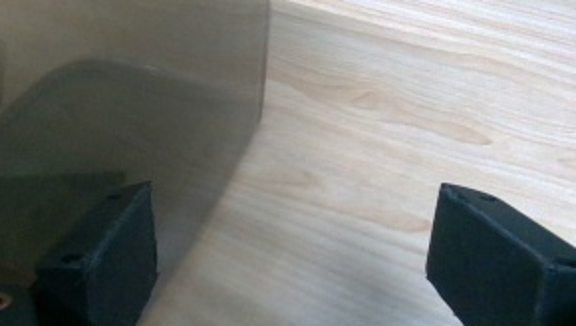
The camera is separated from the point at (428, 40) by 25.5 cm.
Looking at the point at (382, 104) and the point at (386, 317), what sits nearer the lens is the point at (386, 317).
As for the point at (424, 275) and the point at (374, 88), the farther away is the point at (374, 88).
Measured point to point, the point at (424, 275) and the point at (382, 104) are 9.2 cm apart.
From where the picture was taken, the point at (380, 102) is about 21.9 cm away.
